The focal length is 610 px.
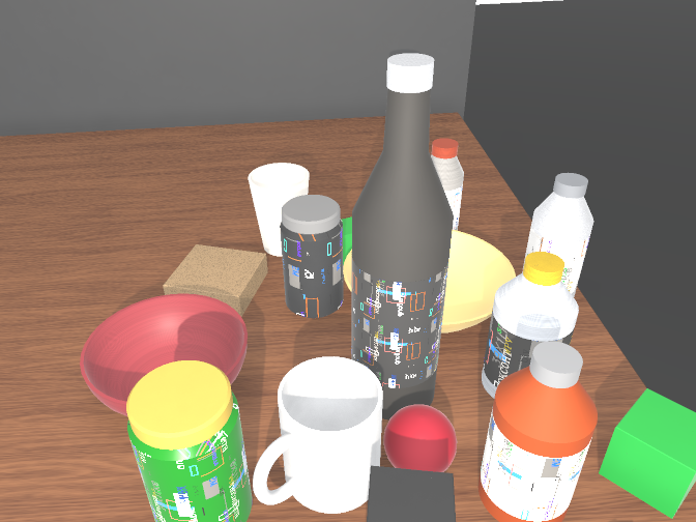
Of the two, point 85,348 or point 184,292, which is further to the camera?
point 184,292

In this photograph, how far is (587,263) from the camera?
1847mm

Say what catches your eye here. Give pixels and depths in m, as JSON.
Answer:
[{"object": "cube", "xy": [659, 451], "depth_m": 0.444}, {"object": "bottle", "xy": [538, 438], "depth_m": 0.395}]

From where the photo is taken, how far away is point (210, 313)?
59.6 centimetres

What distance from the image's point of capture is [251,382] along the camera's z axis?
1.873 feet

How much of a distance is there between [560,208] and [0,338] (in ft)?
1.942

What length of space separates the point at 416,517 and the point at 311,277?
0.293 meters

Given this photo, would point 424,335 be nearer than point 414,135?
No

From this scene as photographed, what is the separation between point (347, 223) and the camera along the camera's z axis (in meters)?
0.727

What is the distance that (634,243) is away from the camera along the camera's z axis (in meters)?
1.935

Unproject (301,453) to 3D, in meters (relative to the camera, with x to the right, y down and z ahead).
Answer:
(-0.033, 0.136, 0.428)

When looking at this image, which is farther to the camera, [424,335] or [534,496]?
[424,335]

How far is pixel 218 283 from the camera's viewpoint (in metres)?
0.654

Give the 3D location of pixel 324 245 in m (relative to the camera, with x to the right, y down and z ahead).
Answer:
(-0.023, -0.015, 0.595)

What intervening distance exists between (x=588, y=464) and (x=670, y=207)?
188.3 centimetres

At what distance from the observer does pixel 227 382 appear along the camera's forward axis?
398 millimetres

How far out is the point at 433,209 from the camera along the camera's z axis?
0.432m

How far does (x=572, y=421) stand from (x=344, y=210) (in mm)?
501
